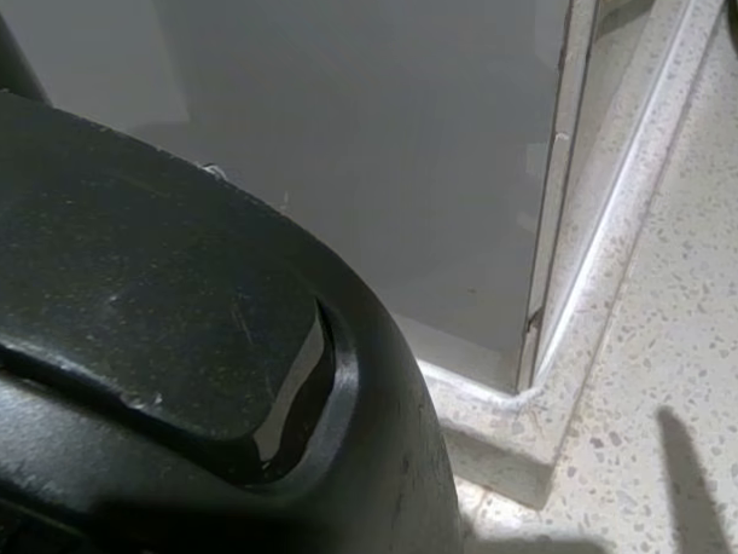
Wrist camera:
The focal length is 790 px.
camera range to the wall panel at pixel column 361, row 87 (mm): 179
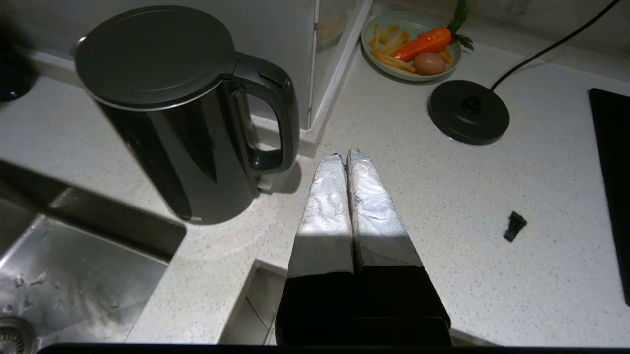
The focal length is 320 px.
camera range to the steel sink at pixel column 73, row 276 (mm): 505
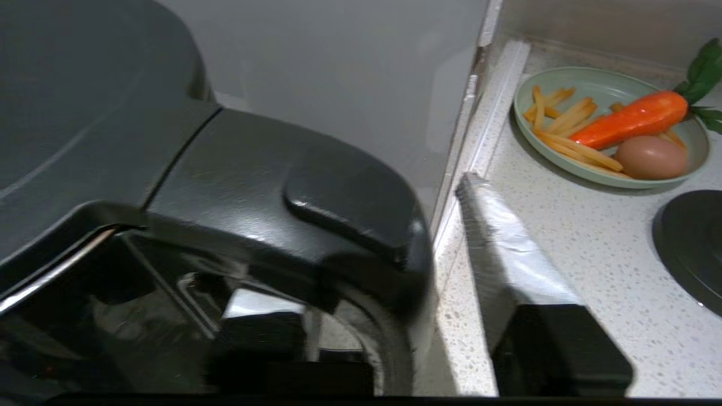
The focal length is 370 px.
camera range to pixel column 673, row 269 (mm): 309
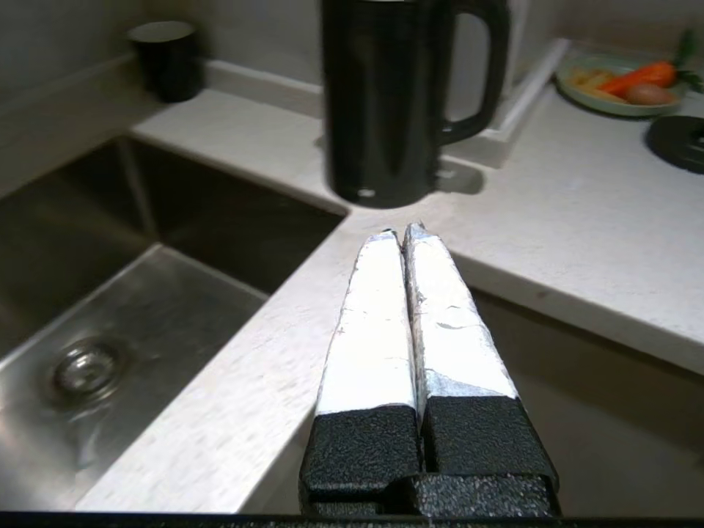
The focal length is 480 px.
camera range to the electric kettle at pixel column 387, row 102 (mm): 467
